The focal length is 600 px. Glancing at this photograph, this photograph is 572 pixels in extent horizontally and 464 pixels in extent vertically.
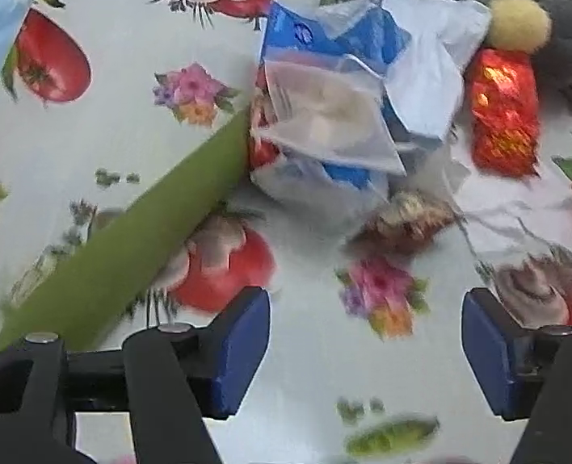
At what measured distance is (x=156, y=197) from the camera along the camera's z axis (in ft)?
1.032

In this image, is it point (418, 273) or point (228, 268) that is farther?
point (418, 273)

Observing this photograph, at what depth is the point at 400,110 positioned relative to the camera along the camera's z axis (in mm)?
355

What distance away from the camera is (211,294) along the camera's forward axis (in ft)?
1.053

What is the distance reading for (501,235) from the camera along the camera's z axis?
0.408 m

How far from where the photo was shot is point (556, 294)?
392 millimetres

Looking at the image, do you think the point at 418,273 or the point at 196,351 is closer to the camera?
the point at 196,351

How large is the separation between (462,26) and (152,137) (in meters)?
0.248

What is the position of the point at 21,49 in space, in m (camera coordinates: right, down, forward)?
(-0.165, -0.106, 0.334)

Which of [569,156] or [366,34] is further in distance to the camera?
[569,156]

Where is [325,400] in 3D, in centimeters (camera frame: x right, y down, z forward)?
(1.8, 8.7, 30.2)

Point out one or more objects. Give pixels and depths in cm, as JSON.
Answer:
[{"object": "fruit-print bedsheet", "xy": [304, 347], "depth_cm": 31.9}, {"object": "long green plush cucumber", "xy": [135, 251], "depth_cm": 29.6}]

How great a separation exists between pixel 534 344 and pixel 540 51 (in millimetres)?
411

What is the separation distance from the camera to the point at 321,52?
0.391 m

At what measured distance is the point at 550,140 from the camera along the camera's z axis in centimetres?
49.6

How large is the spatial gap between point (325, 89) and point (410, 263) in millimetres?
121

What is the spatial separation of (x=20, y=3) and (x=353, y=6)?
24.3 centimetres

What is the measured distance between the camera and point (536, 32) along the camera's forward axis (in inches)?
16.86
